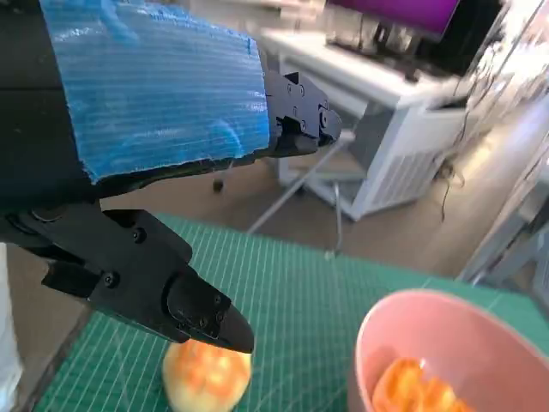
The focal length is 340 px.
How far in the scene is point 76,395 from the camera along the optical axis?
0.271m

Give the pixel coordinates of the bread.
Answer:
(412,390)

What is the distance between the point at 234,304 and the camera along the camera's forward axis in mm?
384

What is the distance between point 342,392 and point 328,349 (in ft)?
0.151

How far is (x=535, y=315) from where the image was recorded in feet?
1.615

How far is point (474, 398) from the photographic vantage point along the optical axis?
314 millimetres

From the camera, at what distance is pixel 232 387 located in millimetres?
267

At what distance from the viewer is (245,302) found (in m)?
0.390

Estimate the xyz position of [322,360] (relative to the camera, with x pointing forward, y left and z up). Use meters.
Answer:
(0.351, -0.051, -0.160)

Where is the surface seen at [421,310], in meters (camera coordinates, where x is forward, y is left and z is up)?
(0.327, -0.145, -0.100)

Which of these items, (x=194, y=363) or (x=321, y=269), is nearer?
(x=194, y=363)

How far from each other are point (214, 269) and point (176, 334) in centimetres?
33.5

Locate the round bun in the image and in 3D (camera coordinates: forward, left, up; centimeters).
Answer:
[207, 378], at (25.9, 5.1, -13.2)

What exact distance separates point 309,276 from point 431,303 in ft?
0.531

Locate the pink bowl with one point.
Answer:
(446, 344)

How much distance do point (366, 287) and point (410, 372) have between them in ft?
0.541

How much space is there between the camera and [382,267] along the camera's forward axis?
0.499 meters

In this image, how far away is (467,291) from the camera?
1.640ft

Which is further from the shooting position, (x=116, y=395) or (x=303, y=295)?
(x=303, y=295)
